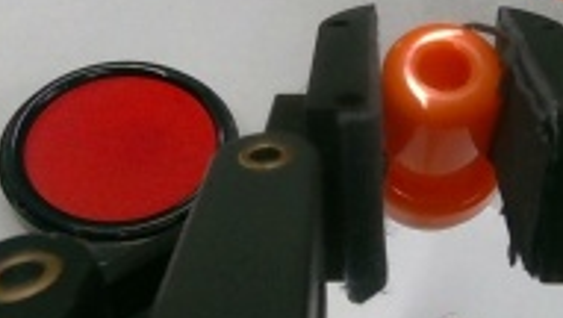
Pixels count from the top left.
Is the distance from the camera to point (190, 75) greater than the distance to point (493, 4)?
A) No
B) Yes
A
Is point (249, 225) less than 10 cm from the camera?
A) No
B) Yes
B
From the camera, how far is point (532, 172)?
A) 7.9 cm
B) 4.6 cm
A
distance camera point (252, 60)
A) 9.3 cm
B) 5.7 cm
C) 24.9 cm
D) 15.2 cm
C
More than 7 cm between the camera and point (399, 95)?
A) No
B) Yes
B
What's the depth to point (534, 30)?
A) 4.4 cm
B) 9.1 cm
B
